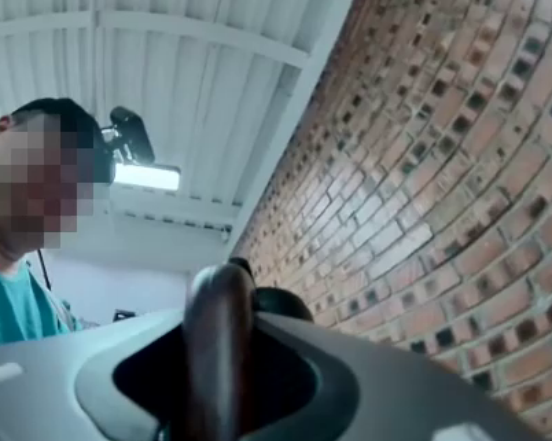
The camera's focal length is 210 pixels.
(1) Which lies at a shorter distance from the camera: the handle at (216, 334) or the spot at pixel (136, 72)?
A. the handle at (216, 334)
B. the spot at pixel (136, 72)
Solution: A. the handle at (216, 334)
(2) If you stretched a string from the handle at (216, 334) straight to the spot at pixel (155, 110), how long would it be?
A. 282.9 cm
B. 459.4 cm
C. 174.2 cm
D. 745.9 cm
Solution: C. 174.2 cm
(3) Which is nearer to us in this shot, the spot at pixel (155, 110) or the spot at pixel (225, 383)?
A. the spot at pixel (155, 110)
B. the spot at pixel (225, 383)
Solution: B. the spot at pixel (225, 383)
(4) Please report the distance between the lens and the spot at pixel (359, 122).
A. 74.7 cm
B. 38.5 cm
C. 19.8 cm
Solution: A. 74.7 cm
(5) depth of the spot at pixel (227, 158)
A. 322.5 cm
B. 98.7 cm
C. 54.6 cm
D. 178.4 cm
Solution: D. 178.4 cm
(6) Find the depth of the spot at pixel (311, 95).
A. 106.3 cm
B. 169.0 cm
Solution: A. 106.3 cm
(7) Can you tell how far the spot at pixel (176, 195) is from the camera?
A. 369.4 cm
B. 199.4 cm
Solution: B. 199.4 cm
